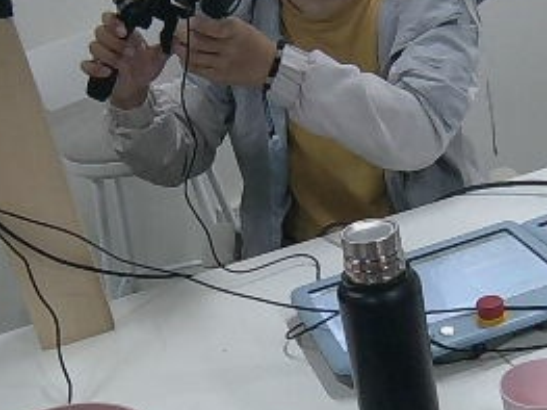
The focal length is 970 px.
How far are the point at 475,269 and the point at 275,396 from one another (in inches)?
11.06

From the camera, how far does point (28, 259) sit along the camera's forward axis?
3.826ft

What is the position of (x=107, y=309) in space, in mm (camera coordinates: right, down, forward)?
(-207, 130, 1217)

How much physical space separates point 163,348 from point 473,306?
0.374 m

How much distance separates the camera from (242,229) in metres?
1.660

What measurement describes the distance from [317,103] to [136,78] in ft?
0.775

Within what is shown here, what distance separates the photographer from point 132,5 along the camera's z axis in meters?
1.193

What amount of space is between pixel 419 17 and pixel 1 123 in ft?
2.045

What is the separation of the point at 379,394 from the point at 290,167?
84.0 cm

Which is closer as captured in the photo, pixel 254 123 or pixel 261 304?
pixel 261 304

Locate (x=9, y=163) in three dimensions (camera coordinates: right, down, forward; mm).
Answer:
(-299, -46, 1132)

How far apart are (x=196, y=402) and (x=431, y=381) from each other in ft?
1.010

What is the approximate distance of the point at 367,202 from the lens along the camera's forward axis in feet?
5.112

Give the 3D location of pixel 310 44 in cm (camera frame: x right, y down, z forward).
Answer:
(5.9, -24.4, 151.7)

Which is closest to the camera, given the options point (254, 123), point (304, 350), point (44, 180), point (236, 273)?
point (304, 350)

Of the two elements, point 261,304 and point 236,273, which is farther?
point 236,273

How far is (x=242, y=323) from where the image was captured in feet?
3.847

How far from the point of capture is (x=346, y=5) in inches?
58.32

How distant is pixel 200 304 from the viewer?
4.091 feet

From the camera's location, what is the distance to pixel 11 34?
109.8cm

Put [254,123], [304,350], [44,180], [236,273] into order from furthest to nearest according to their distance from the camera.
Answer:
[254,123] > [236,273] > [44,180] > [304,350]

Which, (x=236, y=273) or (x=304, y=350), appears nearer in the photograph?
(x=304, y=350)

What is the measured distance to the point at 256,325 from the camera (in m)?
1.159
